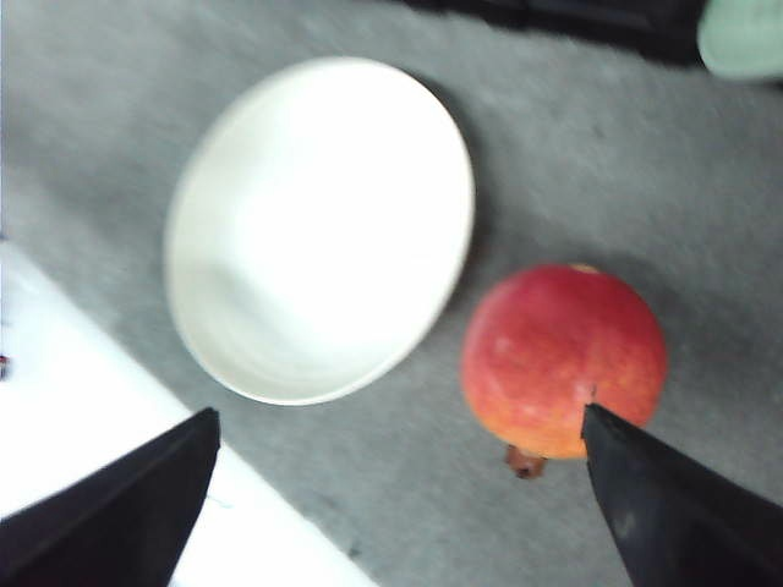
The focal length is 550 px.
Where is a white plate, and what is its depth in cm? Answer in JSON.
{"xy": [322, 213], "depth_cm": 34.2}
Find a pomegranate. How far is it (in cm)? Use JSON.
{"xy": [560, 339], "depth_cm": 20.1}
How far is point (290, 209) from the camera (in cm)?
35.3
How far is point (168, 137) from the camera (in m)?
0.41
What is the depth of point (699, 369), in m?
0.24
